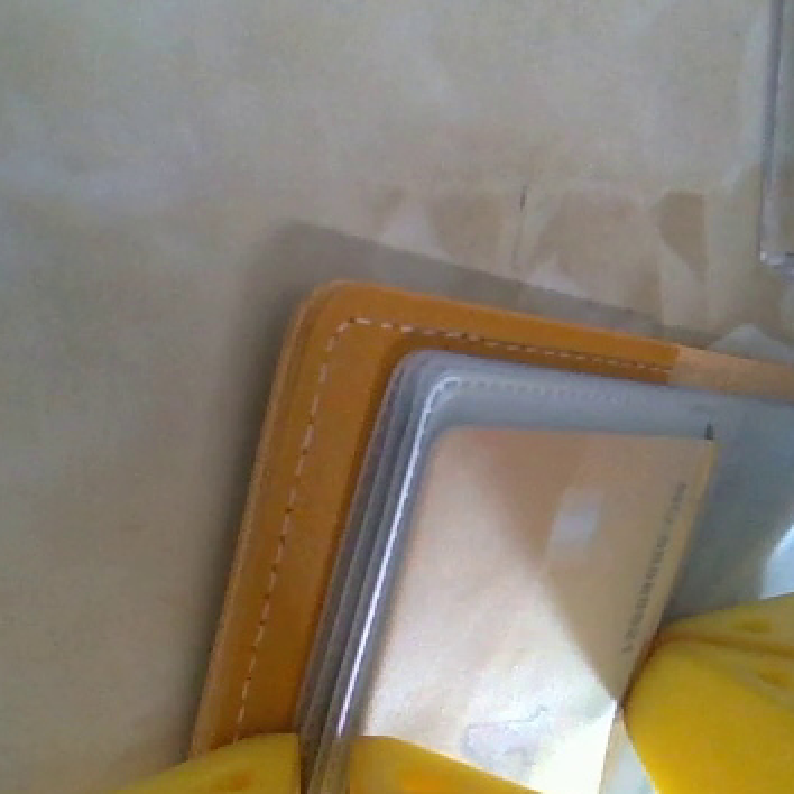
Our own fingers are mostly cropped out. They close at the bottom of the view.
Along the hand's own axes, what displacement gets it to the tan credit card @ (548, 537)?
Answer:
2.6 centimeters right, 1.9 centimeters up and 1.8 centimeters forward to reach the tan credit card @ (548, 537).
